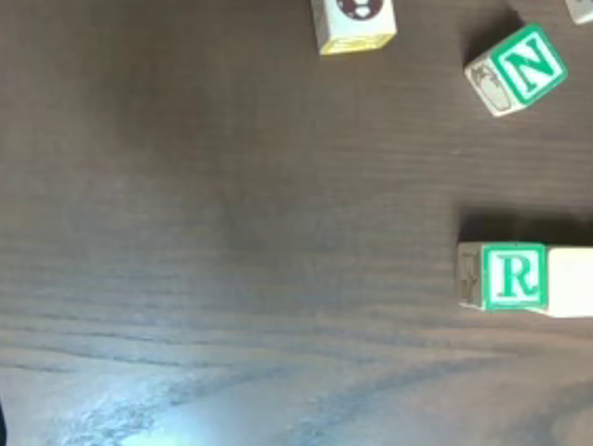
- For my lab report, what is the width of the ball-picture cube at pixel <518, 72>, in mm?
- ~39 millimeters
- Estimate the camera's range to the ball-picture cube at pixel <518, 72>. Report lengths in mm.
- ~305 millimeters
